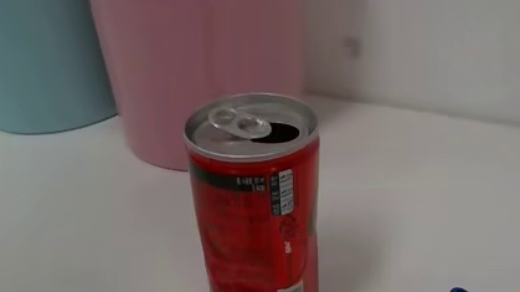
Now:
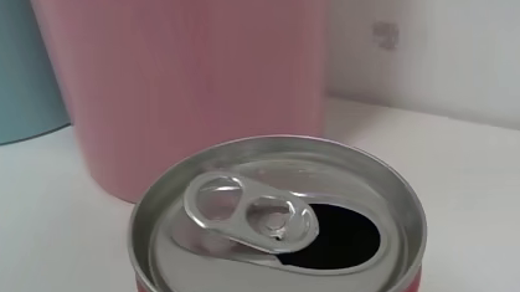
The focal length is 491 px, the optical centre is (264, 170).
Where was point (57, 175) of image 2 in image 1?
[107, 150]
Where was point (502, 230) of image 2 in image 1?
[423, 178]
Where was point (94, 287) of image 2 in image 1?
[143, 215]
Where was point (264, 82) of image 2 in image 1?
[257, 78]
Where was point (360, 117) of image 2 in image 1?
[333, 108]
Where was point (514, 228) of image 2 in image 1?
[432, 176]
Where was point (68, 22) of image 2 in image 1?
[126, 38]
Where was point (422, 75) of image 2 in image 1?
[378, 76]
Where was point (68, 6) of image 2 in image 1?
[127, 27]
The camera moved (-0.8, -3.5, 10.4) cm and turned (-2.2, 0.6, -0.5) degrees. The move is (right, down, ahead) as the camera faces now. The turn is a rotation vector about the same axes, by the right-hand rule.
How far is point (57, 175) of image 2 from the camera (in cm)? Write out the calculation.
In image 1: (107, 150)
Lens distortion: small
Without the rotation = (107, 150) rotated by (2.2, -0.6, 0.5) degrees = (101, 130)
Disparity in y = 130 - 175 = -45 px
Pixels from centre = 130 - 170 = -40 px
Depth = (focal length * move down - pixels from centre * move ahead) / disparity = (491 * (-3.5) - (-40) * 10.4) / (-45) = (-1718.5 - (-416)) / (-45) = -1302.5 / (-45) = 28.9 cm
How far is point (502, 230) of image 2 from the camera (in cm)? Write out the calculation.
In image 1: (423, 178)
Lens distortion: small
Without the rotation = (423, 178) rotated by (2.2, -0.6, 0.5) degrees = (417, 161)
Disparity in x = 417 - 502 = -85 px
Pixels from centre = 417 - 264 = 153 px
Depth = (focal length * move right - pixels from centre * move ahead) / disparity = (491 * (-0.8) - 153 * 10.4) / (-85) = (-392.8 - 1591.2) / (-85) = -1984 / (-85) = 23.3 cm
